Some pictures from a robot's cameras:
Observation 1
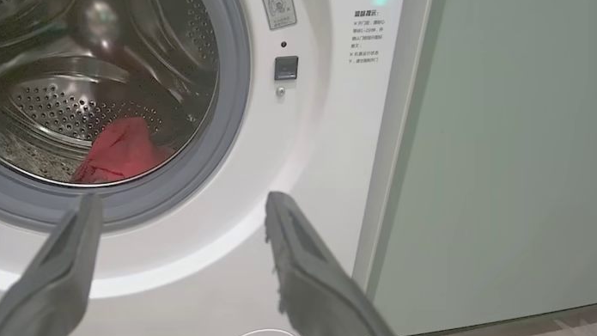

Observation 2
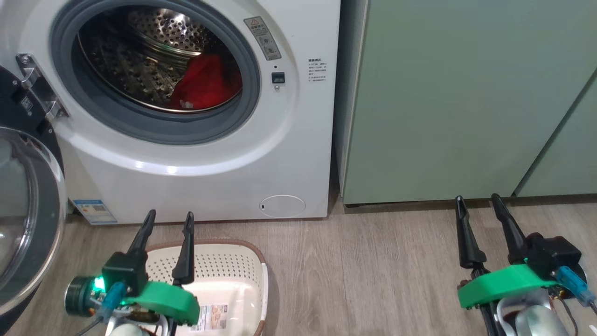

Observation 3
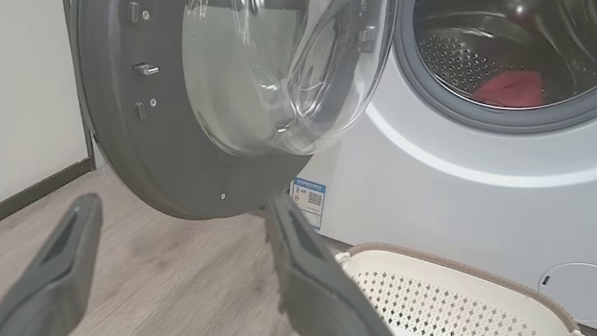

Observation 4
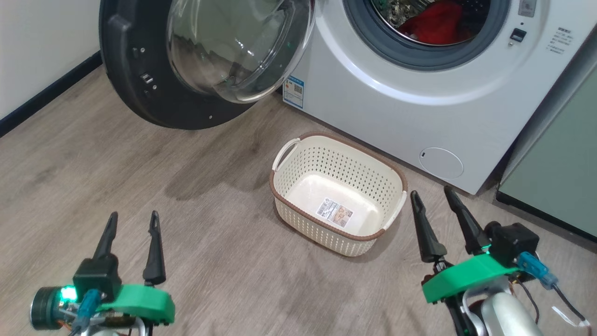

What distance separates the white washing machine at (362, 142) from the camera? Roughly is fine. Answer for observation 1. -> The white washing machine at (362, 142) is at a depth of 46 cm.
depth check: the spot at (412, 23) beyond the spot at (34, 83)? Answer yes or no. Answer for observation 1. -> no
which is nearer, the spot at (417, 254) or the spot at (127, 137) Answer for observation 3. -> Between the spot at (127, 137) and the spot at (417, 254), the nearer to the camera turns out to be the spot at (127, 137).
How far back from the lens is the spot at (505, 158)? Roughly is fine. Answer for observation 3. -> The spot at (505, 158) lies at roughly 75 cm from the camera.
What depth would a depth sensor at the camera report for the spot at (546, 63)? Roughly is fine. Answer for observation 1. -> The range from the camera to the spot at (546, 63) is 50 cm.
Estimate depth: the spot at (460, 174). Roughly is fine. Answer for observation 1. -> Looking through the camera, the spot at (460, 174) is about 54 cm away.
